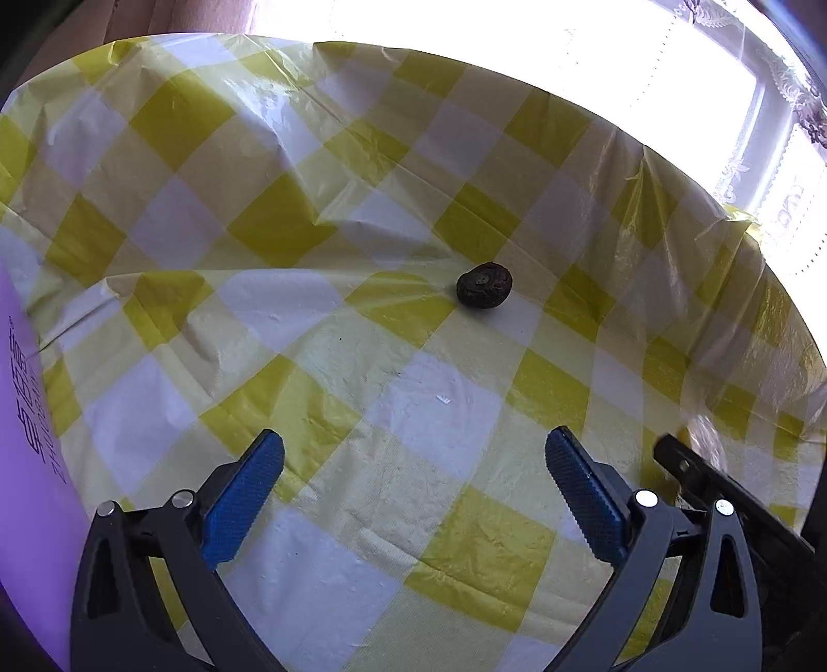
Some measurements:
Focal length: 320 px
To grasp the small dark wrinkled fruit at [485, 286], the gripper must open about 4.3 cm.
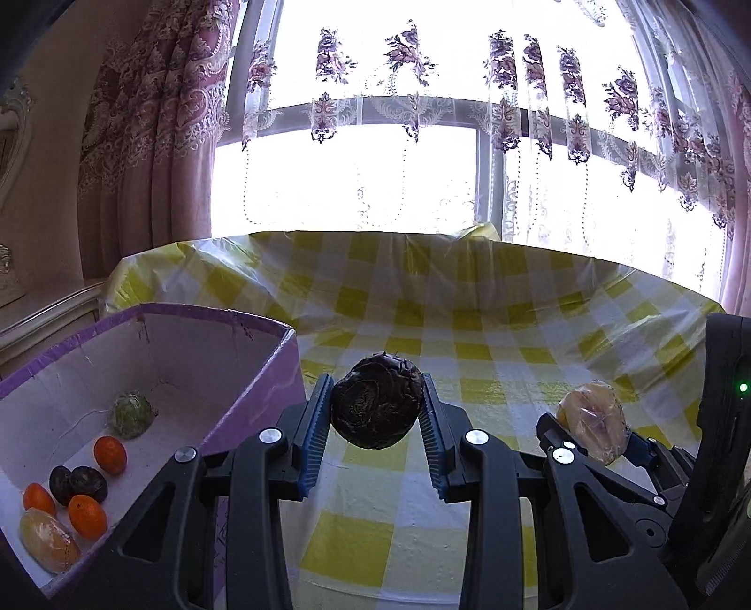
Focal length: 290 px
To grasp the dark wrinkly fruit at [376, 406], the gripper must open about 4.2 cm.
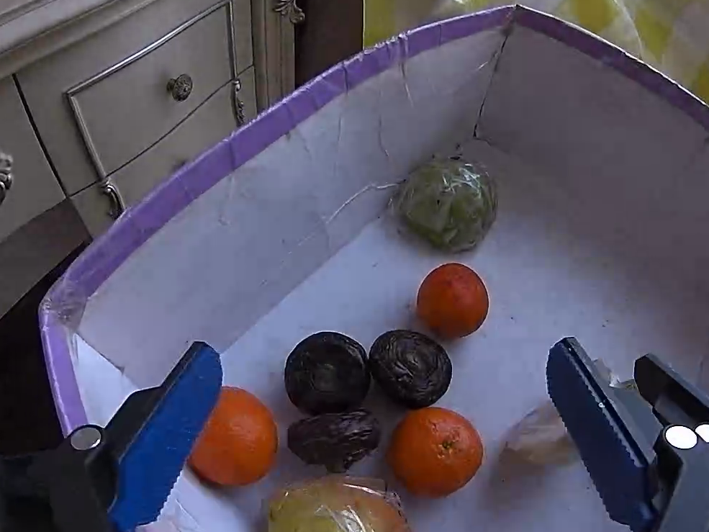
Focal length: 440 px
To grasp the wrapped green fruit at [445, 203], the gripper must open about 6.0 cm.
